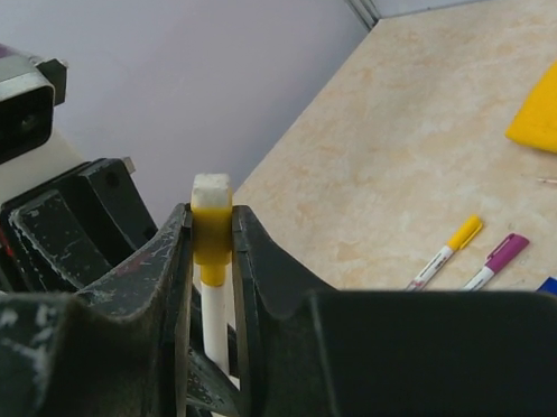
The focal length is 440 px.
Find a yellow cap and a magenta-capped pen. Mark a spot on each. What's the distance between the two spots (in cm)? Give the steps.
Yellow cap: pixel (465, 234), depth ≈ 42.0 cm
Magenta-capped pen: pixel (514, 243), depth ≈ 37.9 cm
Offset in the image plane ≈ 2.1 cm
Depth offset = 42.0 - 37.9 = 4.1 cm
Straight-line distance = √(offset in the image plane² + depth offset²) = √(2.1² + 4.1²) = 4.6 cm
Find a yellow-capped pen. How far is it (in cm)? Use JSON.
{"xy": [211, 198], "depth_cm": 13.7}
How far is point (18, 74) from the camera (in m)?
0.186
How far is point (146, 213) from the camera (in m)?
0.214
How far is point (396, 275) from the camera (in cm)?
45.4
